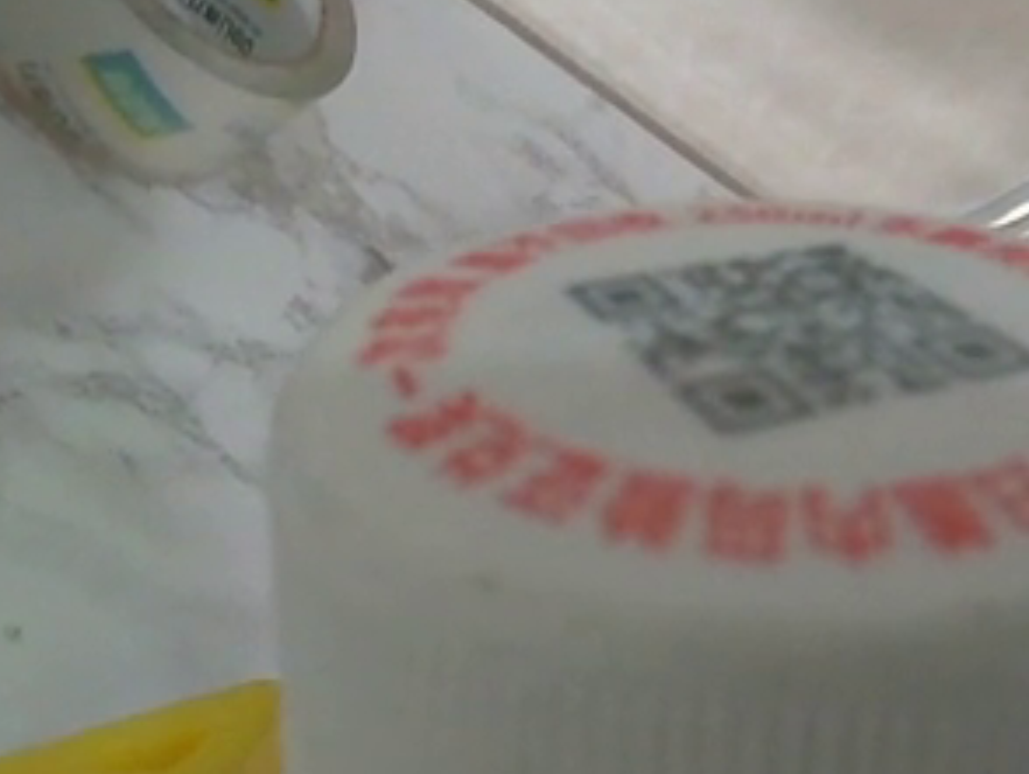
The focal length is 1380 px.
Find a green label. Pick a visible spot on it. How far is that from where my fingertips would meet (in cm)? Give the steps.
Where the fingertips would meet: pixel (737, 757), depth ≈ 9.5 cm
Green label: pixel (117, 75), depth ≈ 34.7 cm
Ahead = object depth − fingertip depth = 34.7 − 9.5 = 25.2 cm
Right of the fingertips ≈ -15.5 cm
Down from the fingertips ≈ -9.5 cm
Straight-line distance = √(ahead² + right² + down²) = √(25.2² + (-15.5)² + (-9.5)²) = 31.1 cm
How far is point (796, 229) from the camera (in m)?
0.087
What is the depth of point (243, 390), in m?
0.375
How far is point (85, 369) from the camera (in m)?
0.334
